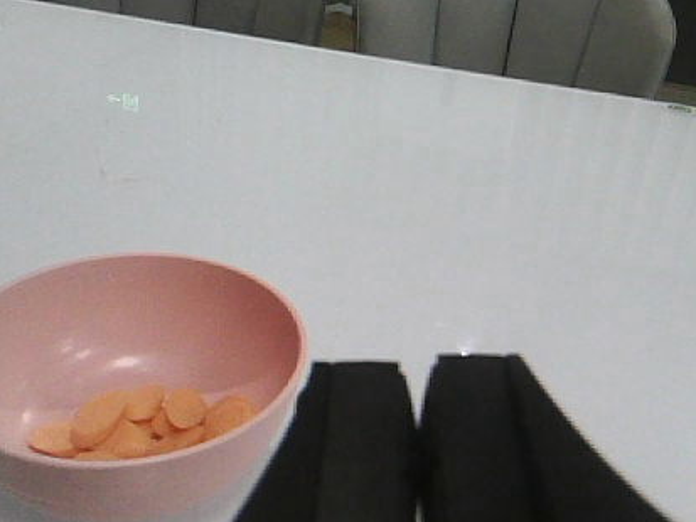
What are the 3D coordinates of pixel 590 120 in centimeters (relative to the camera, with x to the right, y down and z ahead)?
(23.6, -13.6, 78.8)

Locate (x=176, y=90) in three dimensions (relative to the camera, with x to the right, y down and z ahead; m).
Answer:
(-0.154, -0.154, 0.748)

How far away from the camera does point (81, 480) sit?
280mm

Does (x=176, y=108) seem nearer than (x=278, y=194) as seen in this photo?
No

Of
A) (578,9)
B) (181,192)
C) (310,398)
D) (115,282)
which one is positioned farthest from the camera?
(578,9)

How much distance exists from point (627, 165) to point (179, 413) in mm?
479

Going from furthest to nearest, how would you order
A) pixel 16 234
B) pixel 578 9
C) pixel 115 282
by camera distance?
pixel 578 9 > pixel 16 234 > pixel 115 282

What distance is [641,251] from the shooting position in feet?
1.851

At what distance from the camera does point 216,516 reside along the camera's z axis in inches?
13.20

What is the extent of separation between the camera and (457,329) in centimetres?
46.2

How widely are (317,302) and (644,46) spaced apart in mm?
860

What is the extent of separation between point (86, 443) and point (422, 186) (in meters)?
0.344

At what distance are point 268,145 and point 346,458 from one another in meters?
0.577

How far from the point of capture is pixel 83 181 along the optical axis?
0.574 meters

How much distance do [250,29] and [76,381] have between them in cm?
105.2

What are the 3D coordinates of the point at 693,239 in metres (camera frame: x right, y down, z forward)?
(0.249, -0.015, 0.587)

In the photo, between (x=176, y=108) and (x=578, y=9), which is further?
(x=578, y=9)

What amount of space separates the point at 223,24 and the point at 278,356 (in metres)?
1.096

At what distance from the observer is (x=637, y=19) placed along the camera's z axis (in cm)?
114.2

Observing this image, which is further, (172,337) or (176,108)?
(176,108)

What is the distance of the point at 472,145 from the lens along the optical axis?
0.703 meters

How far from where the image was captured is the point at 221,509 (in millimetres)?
338

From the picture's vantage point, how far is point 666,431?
15.88 inches
